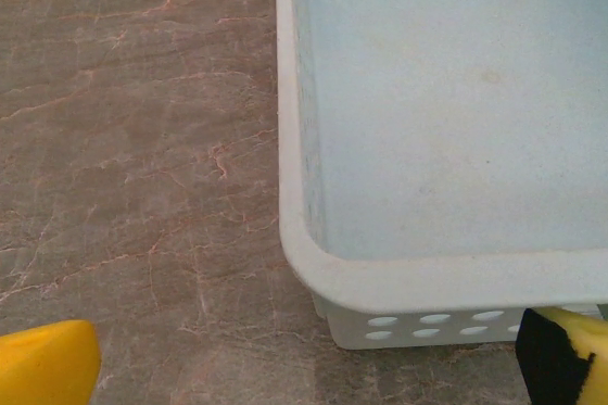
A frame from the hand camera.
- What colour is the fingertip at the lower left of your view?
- The fingertip at the lower left is yellow.
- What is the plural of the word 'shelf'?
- Shelves
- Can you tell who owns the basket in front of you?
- No, I can't tell from the photo who owns the basket.
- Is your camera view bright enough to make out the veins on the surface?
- Yes, the lighting is bright enough to make out the veins on the surface.
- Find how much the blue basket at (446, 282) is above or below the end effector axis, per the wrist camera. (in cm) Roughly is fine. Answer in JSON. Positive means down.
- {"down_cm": -2}
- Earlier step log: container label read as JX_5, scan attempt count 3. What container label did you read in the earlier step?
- JX_5
